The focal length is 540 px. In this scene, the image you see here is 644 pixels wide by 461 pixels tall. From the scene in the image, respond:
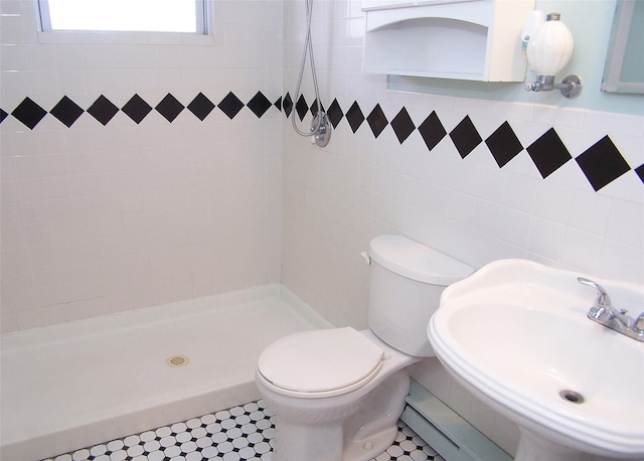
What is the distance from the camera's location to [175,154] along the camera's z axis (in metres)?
2.62

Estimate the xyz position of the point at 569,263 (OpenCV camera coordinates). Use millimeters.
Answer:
(670, 89, 1471)

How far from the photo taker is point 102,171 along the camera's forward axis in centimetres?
249

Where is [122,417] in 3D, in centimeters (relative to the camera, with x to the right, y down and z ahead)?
(-76, 71, 205)

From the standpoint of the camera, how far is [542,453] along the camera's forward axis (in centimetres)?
132

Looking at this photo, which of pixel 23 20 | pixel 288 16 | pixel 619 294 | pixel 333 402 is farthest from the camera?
pixel 288 16

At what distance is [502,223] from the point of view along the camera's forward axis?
1.65 m

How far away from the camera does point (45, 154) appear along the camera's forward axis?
2.36 metres

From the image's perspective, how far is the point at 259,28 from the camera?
263 centimetres

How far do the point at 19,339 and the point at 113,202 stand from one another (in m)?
0.76

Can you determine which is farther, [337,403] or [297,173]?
[297,173]

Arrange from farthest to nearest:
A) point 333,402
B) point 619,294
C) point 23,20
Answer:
point 23,20 > point 333,402 > point 619,294

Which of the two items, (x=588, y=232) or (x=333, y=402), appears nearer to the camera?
(x=588, y=232)

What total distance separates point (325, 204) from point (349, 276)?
36 centimetres

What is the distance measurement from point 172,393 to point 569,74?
5.93ft

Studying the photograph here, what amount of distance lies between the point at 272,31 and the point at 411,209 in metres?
1.25

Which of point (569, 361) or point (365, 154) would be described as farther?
point (365, 154)

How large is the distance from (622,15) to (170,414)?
198 cm

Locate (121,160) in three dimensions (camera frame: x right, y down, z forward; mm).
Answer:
(-929, -324, 2510)

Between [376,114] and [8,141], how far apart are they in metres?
1.54

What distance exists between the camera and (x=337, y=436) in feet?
6.00

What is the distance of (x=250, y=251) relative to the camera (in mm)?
2957

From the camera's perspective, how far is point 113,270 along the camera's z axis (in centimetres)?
264
